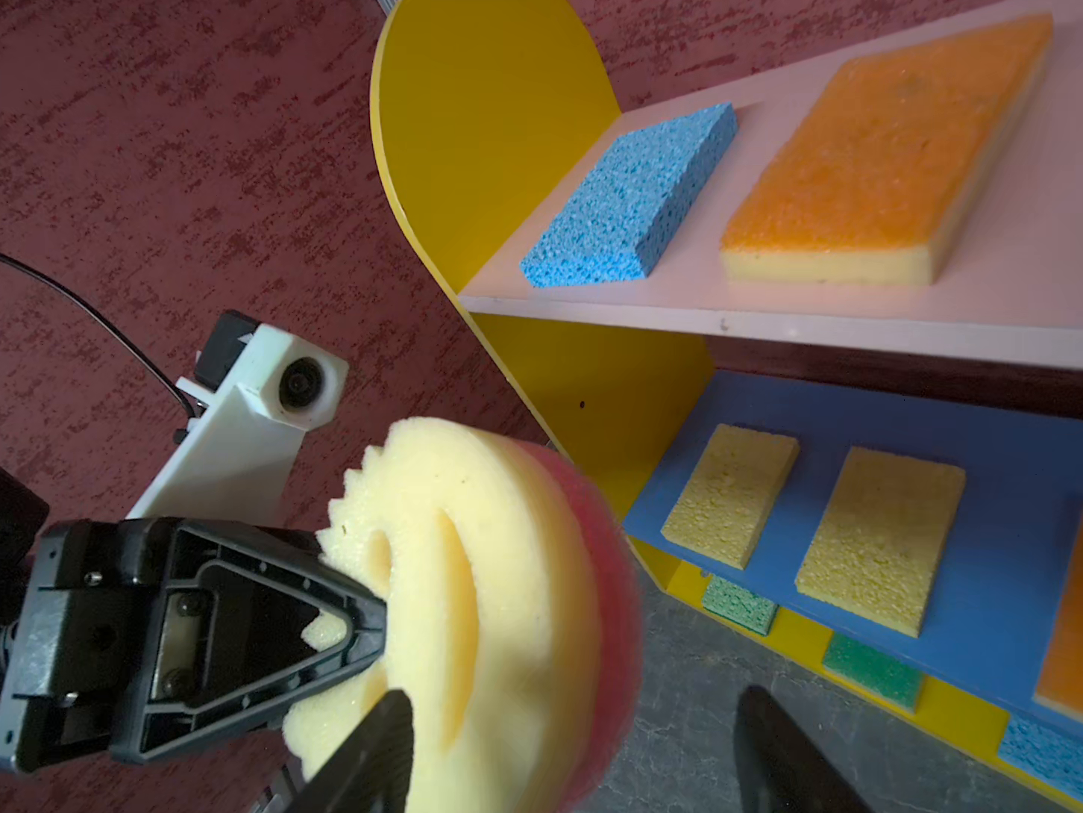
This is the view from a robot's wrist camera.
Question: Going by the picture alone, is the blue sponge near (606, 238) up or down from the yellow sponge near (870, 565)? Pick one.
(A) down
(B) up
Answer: (B)

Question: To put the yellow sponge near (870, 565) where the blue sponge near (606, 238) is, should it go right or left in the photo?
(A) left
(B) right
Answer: (A)

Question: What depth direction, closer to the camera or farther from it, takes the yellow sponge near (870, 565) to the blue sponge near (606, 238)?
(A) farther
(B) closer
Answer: (B)

